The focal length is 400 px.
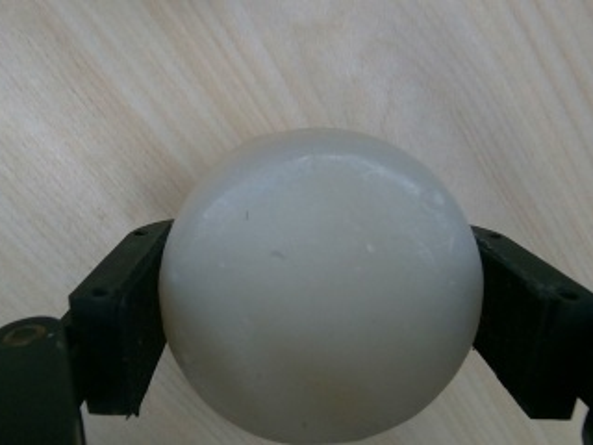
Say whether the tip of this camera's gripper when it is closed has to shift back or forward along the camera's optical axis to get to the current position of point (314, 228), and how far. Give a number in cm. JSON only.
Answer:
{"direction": "back", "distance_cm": 4.1}

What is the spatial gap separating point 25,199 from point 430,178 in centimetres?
11.0

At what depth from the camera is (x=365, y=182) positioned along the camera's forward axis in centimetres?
7.3

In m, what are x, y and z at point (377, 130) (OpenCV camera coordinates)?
(0.025, -0.029, 0.128)

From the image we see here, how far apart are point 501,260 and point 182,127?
0.09 meters

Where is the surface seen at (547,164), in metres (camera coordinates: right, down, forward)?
(0.085, -0.020, 0.140)

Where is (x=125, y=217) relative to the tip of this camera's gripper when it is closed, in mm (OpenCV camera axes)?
(-54, -8, 6)

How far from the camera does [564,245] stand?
0.482 ft

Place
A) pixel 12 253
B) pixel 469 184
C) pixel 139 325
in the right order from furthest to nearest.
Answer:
pixel 469 184, pixel 12 253, pixel 139 325

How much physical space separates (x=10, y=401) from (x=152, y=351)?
0.03m

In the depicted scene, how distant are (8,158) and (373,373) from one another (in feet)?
0.37

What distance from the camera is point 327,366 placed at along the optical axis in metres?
0.08

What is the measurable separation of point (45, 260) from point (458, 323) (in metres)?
0.11

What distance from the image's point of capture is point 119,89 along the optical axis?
0.369 ft

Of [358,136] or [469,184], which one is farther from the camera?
[469,184]

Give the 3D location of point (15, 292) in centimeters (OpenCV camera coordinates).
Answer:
(-8.4, 2.1, 11.6)

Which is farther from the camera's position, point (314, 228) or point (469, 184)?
point (469, 184)

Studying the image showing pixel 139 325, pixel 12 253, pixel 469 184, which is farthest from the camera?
pixel 469 184

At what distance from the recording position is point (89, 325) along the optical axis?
0.06 m

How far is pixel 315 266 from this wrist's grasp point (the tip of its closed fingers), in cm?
4.0

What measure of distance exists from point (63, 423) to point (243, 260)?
1.42 inches

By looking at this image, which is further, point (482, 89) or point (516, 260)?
point (482, 89)

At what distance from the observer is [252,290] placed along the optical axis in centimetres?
7.3

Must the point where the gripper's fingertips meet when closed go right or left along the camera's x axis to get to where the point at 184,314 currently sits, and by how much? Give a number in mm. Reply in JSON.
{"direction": "left", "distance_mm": 24}

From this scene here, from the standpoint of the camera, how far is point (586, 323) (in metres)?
0.07

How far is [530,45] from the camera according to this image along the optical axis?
132mm

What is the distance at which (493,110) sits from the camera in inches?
5.26
